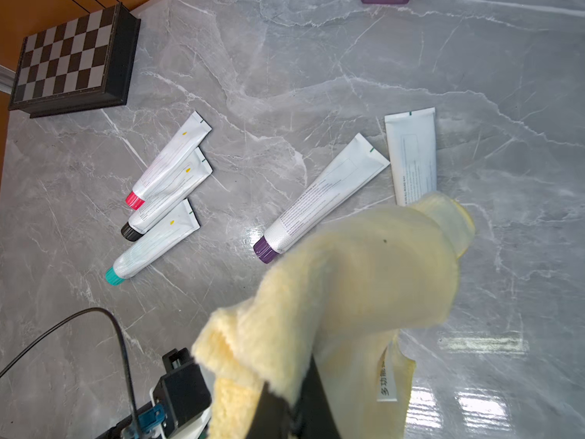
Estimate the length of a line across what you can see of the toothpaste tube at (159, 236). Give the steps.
Real span ~ 16.0 cm
Edge pixels: (105, 277), (193, 212)
Apparent span = sqrt((193 - 105)**2 + (277 - 212)**2) = 109 px
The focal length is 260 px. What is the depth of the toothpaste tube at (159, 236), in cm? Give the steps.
Distance = focal length * real span / apparent span = 260 * 16.0 / 109 = 38.2 cm
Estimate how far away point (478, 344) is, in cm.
23.2
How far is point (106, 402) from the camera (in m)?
0.389
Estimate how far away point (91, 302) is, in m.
0.432
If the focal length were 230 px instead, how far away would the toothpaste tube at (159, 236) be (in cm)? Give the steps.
Distance = focal length * real span / apparent span = 230 * 16.0 / 109 = 33.8 cm
